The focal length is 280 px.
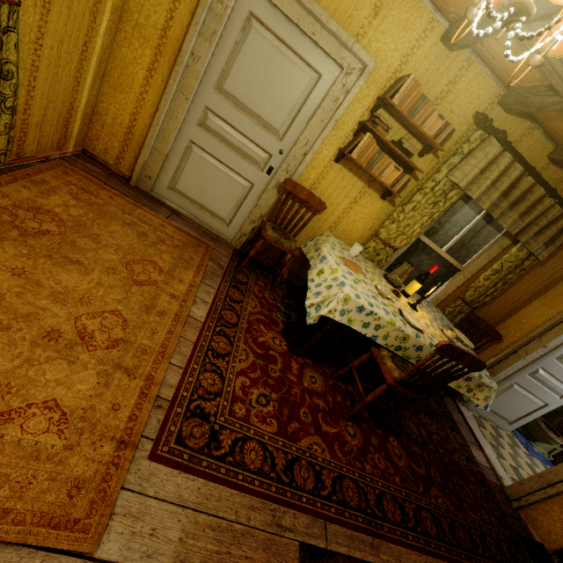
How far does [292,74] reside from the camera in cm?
270

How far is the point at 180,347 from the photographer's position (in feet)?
6.50

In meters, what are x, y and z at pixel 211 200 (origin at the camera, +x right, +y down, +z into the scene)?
(-0.83, -0.96, 3.34)

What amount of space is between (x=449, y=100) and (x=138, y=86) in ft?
9.95

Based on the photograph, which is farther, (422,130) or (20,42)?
(422,130)

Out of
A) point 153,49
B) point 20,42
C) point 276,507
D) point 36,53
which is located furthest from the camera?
point 153,49

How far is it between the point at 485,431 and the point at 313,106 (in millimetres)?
4799

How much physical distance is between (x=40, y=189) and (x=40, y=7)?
3.88 ft

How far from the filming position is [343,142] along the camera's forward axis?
9.67 ft

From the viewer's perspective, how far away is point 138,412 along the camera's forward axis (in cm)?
150

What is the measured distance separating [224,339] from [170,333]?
443 millimetres

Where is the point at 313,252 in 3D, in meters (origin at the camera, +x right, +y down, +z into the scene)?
(0.33, -0.29, 2.88)

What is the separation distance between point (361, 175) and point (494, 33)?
4.62 feet

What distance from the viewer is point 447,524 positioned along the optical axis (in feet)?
7.33

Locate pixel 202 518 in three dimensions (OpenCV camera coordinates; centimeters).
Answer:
(-38, 113, 134)

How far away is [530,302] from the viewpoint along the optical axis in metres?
3.91

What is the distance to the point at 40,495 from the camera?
1.08m

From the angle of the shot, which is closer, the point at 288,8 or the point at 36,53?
the point at 36,53

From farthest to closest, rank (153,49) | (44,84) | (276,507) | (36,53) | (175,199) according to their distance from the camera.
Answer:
(175,199)
(153,49)
(44,84)
(36,53)
(276,507)

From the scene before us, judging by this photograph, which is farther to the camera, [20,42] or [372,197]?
[372,197]

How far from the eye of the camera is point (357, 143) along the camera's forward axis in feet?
9.12

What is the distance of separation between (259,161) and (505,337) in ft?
13.4

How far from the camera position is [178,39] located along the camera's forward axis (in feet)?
8.36
